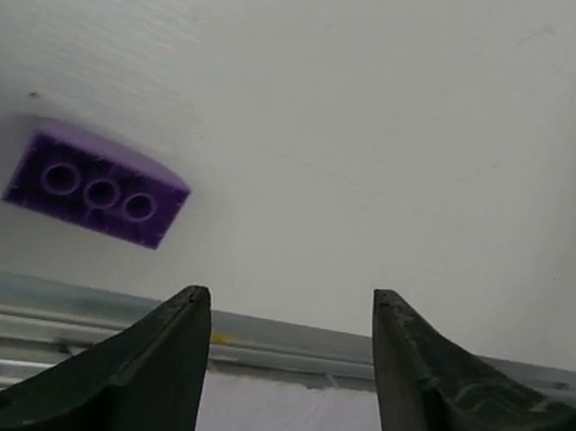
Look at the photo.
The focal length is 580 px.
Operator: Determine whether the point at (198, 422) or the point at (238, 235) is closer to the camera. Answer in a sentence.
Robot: Depth-wise, of the point at (198, 422) and the point at (238, 235), the nearer is the point at (238, 235).
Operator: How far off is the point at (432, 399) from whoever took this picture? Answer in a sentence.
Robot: In this image, the depth of the point at (432, 399) is roughly 7.6 cm.
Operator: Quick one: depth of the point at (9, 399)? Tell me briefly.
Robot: The depth of the point at (9, 399) is 7.8 cm.
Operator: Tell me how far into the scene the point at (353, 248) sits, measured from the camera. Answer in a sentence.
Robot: The distance from the camera to the point at (353, 248) is 32.8 cm.
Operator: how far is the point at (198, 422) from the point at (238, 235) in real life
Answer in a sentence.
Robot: The real-world distance between the point at (238, 235) and the point at (198, 422) is approximately 13.0 cm.
